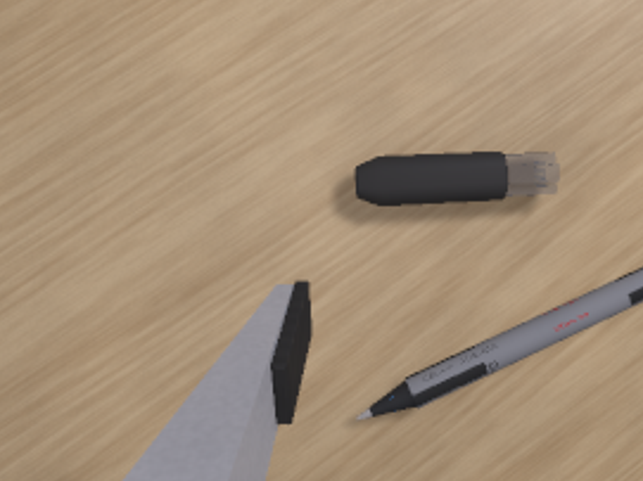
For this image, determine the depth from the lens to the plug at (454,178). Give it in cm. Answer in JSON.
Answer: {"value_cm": 16.9}
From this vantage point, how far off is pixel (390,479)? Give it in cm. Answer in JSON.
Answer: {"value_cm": 18.7}
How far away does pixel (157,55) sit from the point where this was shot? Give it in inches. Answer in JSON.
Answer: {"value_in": 6.9}
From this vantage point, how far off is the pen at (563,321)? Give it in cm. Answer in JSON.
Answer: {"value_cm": 17.6}
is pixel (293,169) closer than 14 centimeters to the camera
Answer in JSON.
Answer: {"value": false}
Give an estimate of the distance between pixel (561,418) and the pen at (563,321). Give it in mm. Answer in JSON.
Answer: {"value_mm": 32}
